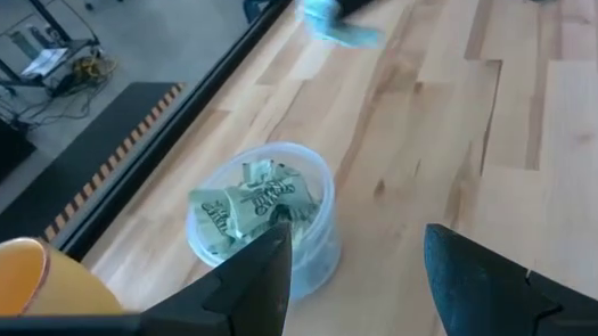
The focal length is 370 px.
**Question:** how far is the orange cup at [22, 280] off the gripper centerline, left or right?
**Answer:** 23.5 cm to the left

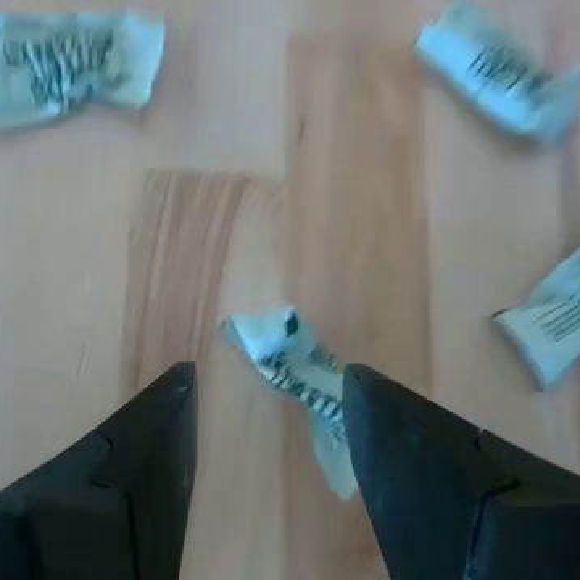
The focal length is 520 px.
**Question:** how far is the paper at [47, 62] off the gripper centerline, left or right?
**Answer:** 6.0 cm to the left

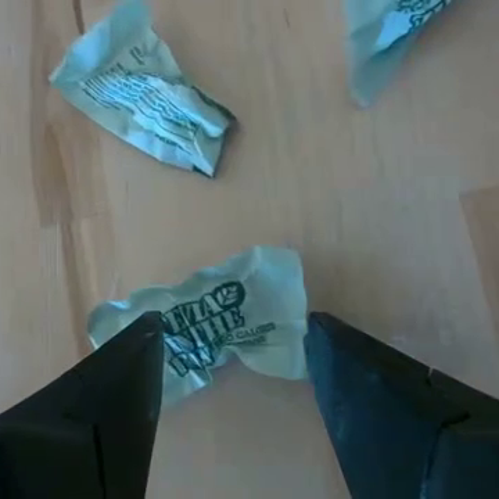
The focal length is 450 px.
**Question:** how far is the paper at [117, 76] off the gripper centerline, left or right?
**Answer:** 3.1 cm to the left

